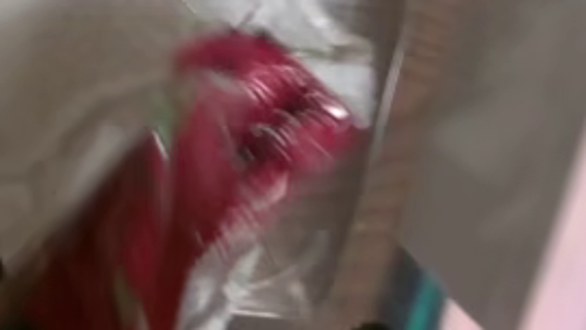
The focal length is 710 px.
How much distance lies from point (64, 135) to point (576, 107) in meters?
0.153

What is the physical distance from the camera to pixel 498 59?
222mm

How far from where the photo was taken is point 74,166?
0.188 m

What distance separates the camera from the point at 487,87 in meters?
0.224

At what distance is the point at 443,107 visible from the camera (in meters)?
0.231

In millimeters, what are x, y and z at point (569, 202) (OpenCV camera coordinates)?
(87, 11, 240)

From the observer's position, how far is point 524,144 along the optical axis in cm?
23.1

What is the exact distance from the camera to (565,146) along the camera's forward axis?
232 millimetres

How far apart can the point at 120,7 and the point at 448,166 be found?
117 millimetres

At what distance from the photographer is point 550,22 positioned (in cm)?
21.7

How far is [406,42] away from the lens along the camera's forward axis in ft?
0.736

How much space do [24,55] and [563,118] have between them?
0.529 ft

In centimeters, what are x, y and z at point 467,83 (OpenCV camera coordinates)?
(5.3, -2.6, 22.6)

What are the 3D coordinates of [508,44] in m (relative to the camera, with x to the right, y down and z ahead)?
(0.064, -0.037, 0.220)

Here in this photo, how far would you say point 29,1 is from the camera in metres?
0.173

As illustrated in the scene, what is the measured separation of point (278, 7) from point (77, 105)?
0.062 metres

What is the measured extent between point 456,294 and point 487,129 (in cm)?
5.6
